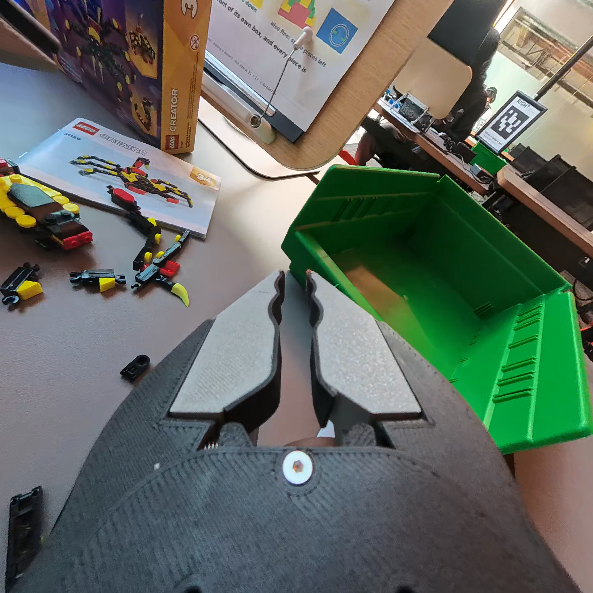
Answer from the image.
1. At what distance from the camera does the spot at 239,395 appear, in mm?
approx. 67 mm
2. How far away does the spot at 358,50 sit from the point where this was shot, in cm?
approx. 22.8 cm
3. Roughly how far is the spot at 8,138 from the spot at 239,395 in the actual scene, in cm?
approx. 28.4 cm
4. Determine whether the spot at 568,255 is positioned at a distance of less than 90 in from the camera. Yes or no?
yes
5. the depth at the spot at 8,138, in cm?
approx. 19.2 cm
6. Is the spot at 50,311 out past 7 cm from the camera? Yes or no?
yes
